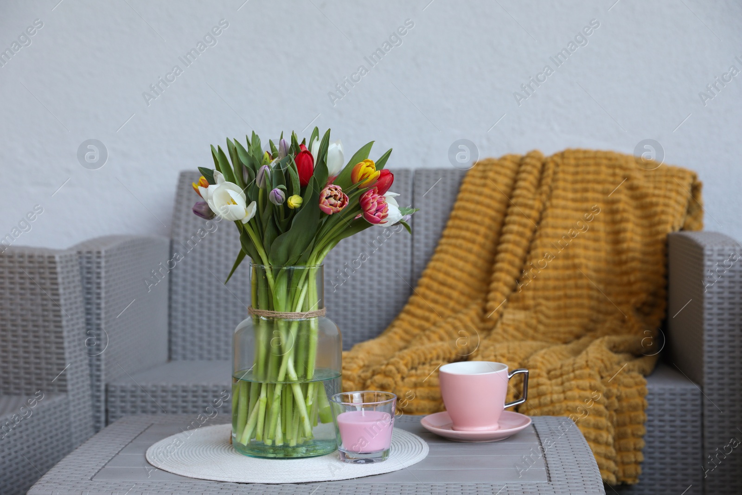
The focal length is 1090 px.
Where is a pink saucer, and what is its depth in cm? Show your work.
Pixel: (476, 436)
Edge pixels: (424, 427), (530, 424)
Apparent size = √((530 - 424)² + (427 - 424)²) = 106 px
Physical size ≈ 15.0 cm
Distance from the camera = focal length × physical size / apparent size = 1090 × 15.0 / 106 = 154.2 cm
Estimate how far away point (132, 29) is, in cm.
284.9
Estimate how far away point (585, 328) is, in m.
2.353
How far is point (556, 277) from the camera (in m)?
2.387
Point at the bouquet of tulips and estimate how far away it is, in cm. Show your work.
Pixel: (282, 241)
Edge pixels: (273, 444), (315, 127)
Apparent size = √((315 - 273)² + (444 - 127)²) = 320 px
Physical size ≈ 42.2 cm
Distance from the camera = focal length × physical size / apparent size = 1090 × 42.2 / 320 = 143.7 cm
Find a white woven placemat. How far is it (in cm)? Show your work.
Pixel: (240, 468)
Edge pixels: (147, 457), (418, 461)
Apparent size = √((418 - 147)² + (461 - 457)²) = 271 px
Physical size ≈ 35.5 cm
Distance from the camera = focal length × physical size / apparent size = 1090 × 35.5 / 271 = 142.8 cm
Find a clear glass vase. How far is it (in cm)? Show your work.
Pixel: (285, 367)
Edge pixels: (282, 456), (289, 267)
Apparent size = √((289 - 282)² + (456 - 267)²) = 189 px
Physical size ≈ 25.0 cm
Distance from the camera = focal length × physical size / apparent size = 1090 × 25.0 / 189 = 144.2 cm
